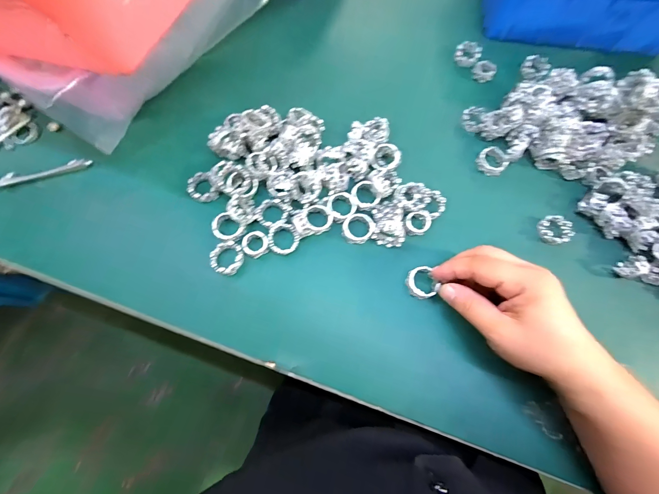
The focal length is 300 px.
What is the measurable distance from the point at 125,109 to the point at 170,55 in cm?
7.2

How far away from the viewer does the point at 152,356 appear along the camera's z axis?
91.1 cm

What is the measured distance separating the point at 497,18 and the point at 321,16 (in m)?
0.219

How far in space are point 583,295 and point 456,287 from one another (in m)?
0.159

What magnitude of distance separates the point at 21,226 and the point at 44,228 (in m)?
0.016

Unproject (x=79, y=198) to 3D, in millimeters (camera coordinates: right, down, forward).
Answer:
(-252, -49, 298)

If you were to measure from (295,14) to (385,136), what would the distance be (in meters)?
0.222

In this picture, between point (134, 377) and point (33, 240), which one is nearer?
point (33, 240)

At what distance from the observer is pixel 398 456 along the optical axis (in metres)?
0.208

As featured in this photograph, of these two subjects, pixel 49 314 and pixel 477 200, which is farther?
pixel 49 314

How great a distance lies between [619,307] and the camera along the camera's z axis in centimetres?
28.2

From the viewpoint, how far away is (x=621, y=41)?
1.187 ft

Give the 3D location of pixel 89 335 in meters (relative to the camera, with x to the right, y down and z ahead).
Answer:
(-0.669, 0.246, 0.826)

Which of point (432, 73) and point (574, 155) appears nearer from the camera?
point (574, 155)

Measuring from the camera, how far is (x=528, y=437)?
23.8cm

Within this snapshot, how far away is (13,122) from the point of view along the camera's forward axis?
0.306 m

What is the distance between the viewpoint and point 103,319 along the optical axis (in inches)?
32.43

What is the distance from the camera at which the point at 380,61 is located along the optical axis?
390 millimetres

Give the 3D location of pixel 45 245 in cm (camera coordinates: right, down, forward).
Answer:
(-27.3, -0.2, 28.5)

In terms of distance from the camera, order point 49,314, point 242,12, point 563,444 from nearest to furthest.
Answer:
1. point 563,444
2. point 242,12
3. point 49,314

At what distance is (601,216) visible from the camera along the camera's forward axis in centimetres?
28.7

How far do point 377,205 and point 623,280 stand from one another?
24.4 centimetres

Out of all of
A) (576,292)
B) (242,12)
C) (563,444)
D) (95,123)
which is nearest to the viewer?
(563,444)
